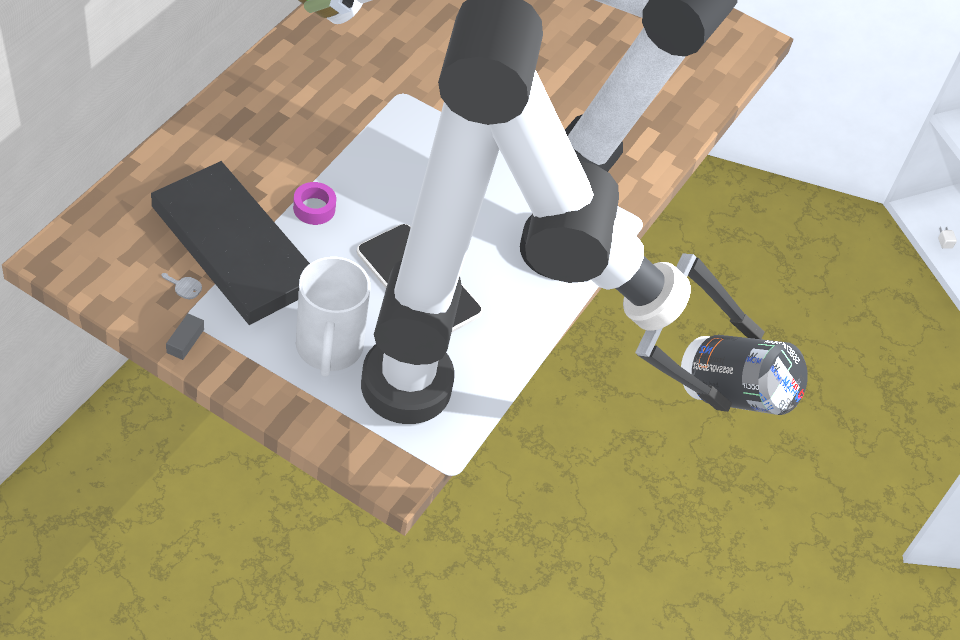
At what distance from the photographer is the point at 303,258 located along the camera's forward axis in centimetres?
176.7

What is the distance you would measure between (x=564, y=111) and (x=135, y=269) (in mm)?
576

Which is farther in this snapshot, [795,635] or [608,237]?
[795,635]

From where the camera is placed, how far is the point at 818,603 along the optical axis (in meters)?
2.55

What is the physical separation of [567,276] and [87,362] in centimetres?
131.5

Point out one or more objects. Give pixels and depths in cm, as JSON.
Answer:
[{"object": "mug", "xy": [332, 329], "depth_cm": 163.4}]

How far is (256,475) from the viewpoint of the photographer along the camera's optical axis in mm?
2561

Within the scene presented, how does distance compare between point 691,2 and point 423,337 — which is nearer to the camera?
point 691,2

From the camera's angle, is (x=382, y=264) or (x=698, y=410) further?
(x=698, y=410)

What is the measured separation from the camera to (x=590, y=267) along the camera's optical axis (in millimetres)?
1414

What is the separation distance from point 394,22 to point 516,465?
87.2 cm

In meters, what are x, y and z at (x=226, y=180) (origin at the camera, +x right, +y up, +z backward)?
(-0.290, 0.159, -1.820)

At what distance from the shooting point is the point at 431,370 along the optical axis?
165.3 centimetres

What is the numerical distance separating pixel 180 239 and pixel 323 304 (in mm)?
189

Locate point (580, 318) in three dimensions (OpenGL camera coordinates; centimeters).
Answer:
(17.9, 0.3, -283.6)

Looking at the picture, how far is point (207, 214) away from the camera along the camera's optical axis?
178.7 centimetres

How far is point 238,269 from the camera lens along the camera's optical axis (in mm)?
1746

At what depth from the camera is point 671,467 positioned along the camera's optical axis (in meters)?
2.67
